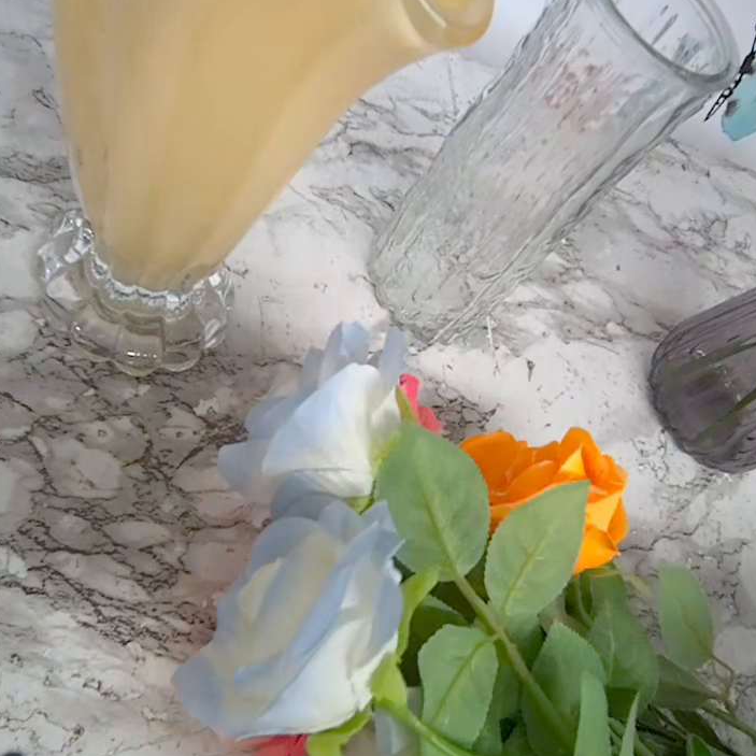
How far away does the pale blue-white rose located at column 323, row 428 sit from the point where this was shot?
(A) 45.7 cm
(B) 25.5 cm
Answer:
(B)
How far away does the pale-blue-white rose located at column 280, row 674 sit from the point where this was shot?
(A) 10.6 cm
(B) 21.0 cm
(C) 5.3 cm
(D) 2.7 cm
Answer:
(B)
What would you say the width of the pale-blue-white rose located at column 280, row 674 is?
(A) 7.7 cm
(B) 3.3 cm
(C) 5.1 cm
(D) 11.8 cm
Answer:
(C)
